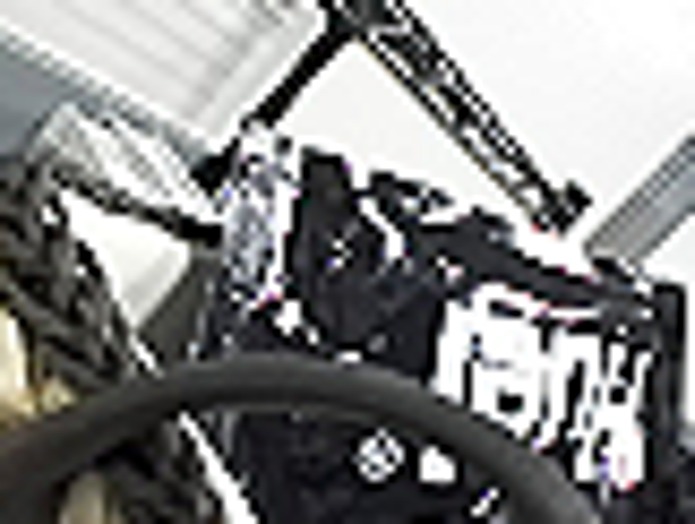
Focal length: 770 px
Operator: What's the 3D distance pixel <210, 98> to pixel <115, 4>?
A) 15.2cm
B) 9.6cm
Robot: A) 15.2cm
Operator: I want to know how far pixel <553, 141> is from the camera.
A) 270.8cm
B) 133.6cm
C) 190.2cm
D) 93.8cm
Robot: B) 133.6cm
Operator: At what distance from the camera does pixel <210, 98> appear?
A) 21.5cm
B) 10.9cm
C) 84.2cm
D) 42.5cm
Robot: C) 84.2cm
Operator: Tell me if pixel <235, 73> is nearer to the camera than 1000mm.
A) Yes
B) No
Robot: A) Yes
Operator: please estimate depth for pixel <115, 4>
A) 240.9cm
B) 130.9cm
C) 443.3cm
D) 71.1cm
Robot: D) 71.1cm
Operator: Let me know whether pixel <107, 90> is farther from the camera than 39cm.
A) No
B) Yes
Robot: B) Yes
